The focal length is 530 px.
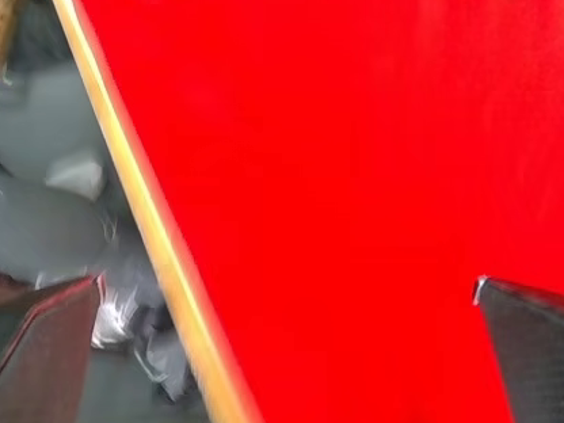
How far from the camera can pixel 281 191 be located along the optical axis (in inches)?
8.00

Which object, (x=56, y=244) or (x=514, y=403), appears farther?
(x=56, y=244)

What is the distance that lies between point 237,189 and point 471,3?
0.405ft

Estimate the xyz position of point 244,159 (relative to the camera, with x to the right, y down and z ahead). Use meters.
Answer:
(-0.015, -0.021, 0.215)

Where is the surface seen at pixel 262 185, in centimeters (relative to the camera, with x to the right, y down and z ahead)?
(-0.8, -1.0, 20.7)

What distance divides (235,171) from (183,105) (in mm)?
47

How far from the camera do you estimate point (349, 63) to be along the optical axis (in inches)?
8.93

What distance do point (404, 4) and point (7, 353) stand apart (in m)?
0.219

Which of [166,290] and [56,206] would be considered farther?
[56,206]

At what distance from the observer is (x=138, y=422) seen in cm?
35.9

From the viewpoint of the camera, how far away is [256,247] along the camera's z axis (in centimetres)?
19.3

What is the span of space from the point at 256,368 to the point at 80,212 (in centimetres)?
35.7

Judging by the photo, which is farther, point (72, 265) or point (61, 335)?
point (72, 265)

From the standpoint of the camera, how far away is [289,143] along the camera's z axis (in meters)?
0.214

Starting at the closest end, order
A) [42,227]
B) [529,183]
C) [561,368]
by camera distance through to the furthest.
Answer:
1. [561,368]
2. [529,183]
3. [42,227]

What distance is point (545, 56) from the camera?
201 mm

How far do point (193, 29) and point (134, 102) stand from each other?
0.050 m

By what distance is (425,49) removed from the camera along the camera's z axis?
8.61 inches

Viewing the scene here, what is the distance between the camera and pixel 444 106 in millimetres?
202

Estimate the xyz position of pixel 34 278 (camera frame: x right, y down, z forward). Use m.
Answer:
(-0.199, 0.054, 0.417)

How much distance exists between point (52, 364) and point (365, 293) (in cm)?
11.4

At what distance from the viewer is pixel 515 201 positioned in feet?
0.577

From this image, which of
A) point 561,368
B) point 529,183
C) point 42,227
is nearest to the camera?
point 561,368
